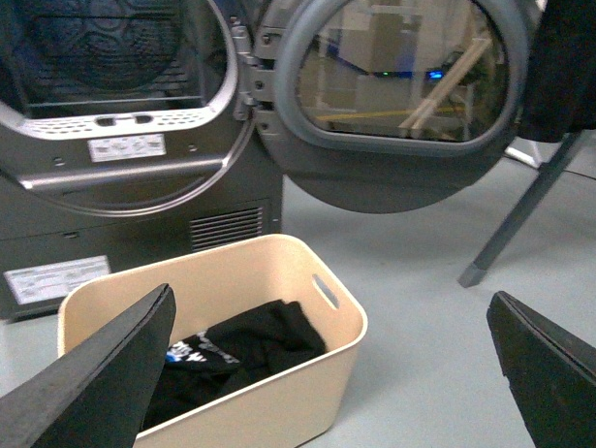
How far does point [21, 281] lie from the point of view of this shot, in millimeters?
709 millimeters

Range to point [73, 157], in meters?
0.672 meters

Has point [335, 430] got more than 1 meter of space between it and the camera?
No

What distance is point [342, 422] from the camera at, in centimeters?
59.2 centimeters

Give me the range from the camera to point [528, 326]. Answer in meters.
0.085 meters

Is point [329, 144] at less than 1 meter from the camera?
Yes

